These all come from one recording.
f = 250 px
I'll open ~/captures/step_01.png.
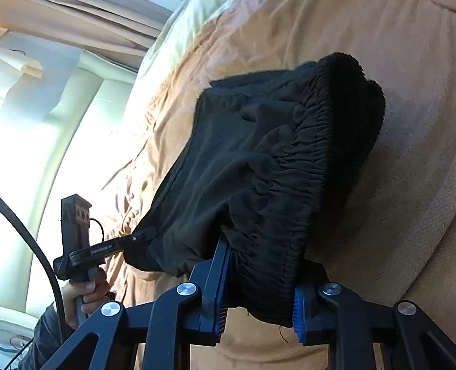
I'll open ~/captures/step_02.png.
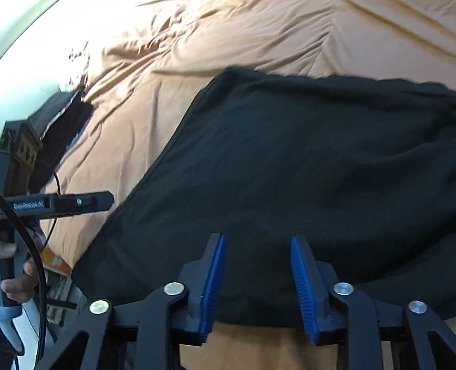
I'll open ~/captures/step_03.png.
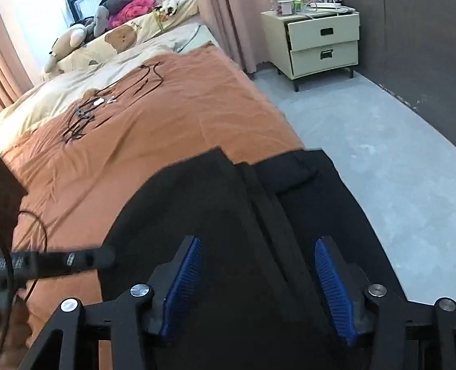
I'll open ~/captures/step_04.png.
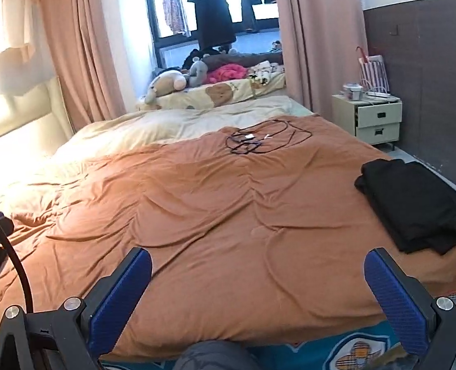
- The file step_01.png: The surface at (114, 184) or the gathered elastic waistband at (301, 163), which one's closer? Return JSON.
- {"value": "gathered elastic waistband at (301, 163)"}
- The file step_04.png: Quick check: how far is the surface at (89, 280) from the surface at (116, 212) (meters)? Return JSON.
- {"value_m": 0.176}
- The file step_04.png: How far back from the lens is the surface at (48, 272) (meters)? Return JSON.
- {"value_m": 0.331}
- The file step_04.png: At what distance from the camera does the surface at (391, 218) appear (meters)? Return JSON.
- {"value_m": 0.263}
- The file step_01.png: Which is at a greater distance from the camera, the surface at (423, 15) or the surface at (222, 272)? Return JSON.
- {"value": "surface at (423, 15)"}
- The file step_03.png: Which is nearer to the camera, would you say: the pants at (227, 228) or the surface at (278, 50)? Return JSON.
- {"value": "pants at (227, 228)"}
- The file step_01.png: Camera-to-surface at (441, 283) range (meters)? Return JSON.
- {"value_m": 0.086}
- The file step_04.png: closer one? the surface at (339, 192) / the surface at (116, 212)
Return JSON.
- {"value": "surface at (339, 192)"}
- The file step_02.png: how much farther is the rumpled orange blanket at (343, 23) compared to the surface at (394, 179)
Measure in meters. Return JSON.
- {"value_m": 0.134}
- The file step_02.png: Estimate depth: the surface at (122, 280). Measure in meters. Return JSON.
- {"value_m": 0.252}
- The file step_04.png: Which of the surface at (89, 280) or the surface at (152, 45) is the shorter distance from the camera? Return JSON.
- {"value": "surface at (89, 280)"}
